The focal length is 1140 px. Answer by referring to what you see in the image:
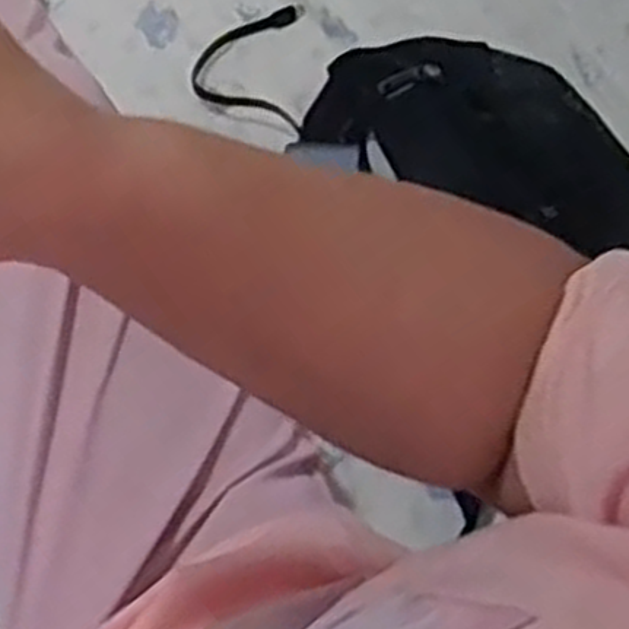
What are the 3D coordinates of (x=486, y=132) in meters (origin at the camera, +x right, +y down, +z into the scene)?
(0.105, -0.113, 0.711)

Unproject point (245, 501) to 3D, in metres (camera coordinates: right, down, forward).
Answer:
(-0.034, 0.089, 0.555)

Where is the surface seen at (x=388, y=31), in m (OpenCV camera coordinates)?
(0.055, -0.213, 0.852)

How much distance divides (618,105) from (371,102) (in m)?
0.197

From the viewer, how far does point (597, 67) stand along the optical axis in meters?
0.844

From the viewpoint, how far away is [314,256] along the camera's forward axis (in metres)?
0.321

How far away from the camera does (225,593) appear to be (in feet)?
1.609

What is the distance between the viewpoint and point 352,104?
2.449 feet

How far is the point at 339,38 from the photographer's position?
82.3 cm

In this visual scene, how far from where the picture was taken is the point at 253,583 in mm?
497

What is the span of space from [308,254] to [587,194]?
457 millimetres

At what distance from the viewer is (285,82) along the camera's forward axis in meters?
0.829

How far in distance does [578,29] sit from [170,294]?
2.065 feet

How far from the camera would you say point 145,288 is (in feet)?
0.990

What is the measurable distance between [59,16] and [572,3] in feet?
1.263

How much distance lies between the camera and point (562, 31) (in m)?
0.847
